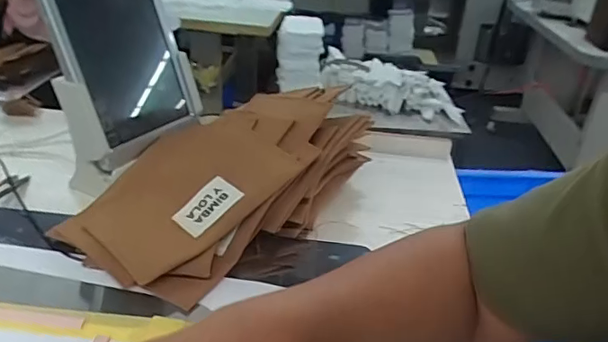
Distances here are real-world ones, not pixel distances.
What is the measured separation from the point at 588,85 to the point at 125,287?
2.73m

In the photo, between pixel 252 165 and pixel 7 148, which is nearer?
pixel 252 165

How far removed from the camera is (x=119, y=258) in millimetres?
422

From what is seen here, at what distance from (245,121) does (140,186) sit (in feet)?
0.40

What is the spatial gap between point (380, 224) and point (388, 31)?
2455 mm

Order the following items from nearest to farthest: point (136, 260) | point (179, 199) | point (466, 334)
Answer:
1. point (466, 334)
2. point (136, 260)
3. point (179, 199)

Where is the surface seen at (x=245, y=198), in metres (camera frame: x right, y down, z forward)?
(-0.053, 0.025, 0.455)

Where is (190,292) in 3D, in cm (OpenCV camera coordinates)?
(-9.1, 9.7, 40.1)

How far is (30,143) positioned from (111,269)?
0.34 meters

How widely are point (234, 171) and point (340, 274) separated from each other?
0.642 feet

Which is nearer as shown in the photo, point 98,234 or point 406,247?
point 406,247

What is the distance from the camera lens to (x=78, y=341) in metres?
0.36

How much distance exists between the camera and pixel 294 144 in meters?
0.49

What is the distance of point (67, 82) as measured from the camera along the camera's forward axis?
50.5 centimetres

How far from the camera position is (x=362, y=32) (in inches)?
106.86

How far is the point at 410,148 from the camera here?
697mm

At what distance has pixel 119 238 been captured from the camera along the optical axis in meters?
0.44

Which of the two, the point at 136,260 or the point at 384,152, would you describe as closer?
the point at 136,260

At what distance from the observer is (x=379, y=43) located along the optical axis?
2.75m

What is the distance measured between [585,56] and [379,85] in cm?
85.6

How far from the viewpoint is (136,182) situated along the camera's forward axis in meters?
0.50

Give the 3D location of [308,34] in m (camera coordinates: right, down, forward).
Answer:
(0.016, -0.443, 1.636)

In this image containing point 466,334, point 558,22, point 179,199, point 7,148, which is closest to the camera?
point 466,334
